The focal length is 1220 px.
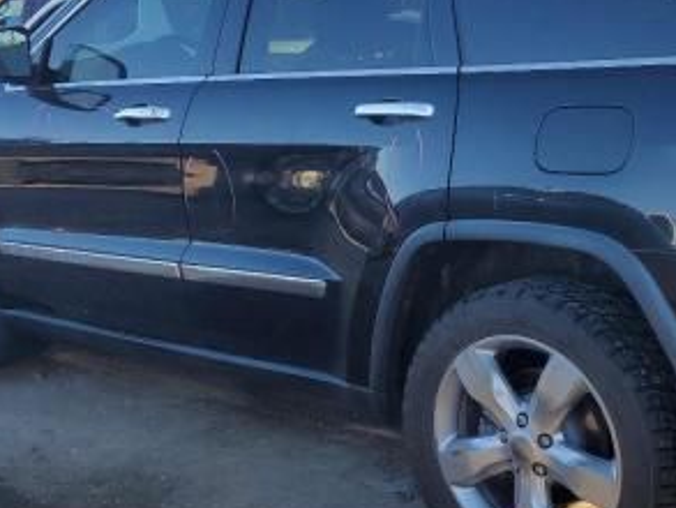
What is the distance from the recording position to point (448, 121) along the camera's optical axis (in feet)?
10.8

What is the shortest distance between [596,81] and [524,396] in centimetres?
88

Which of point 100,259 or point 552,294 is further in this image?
point 100,259

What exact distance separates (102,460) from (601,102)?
2460 millimetres

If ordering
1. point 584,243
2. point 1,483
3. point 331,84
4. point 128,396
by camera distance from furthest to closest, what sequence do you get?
1. point 128,396
2. point 1,483
3. point 331,84
4. point 584,243

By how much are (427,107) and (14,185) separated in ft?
6.87

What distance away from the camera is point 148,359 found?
4488 millimetres

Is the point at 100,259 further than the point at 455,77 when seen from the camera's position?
Yes

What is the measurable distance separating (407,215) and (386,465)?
125cm

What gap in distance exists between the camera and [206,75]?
4135mm

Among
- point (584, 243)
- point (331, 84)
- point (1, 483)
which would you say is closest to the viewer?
point (584, 243)

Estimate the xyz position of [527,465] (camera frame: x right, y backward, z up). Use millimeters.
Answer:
(501, -3201, -561)

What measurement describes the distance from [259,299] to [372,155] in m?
0.68

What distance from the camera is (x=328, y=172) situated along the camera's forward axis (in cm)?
362

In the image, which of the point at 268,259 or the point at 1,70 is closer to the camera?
the point at 268,259

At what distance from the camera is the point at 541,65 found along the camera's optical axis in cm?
316

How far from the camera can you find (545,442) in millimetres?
3144

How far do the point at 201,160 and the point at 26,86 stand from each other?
118cm

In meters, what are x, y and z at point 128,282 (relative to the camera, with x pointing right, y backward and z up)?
(-0.73, -4.40, -0.10)

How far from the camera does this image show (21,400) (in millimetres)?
5288

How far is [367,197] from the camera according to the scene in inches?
138

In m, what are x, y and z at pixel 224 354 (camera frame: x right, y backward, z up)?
(-0.37, -4.13, -0.33)

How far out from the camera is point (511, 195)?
10.2 feet
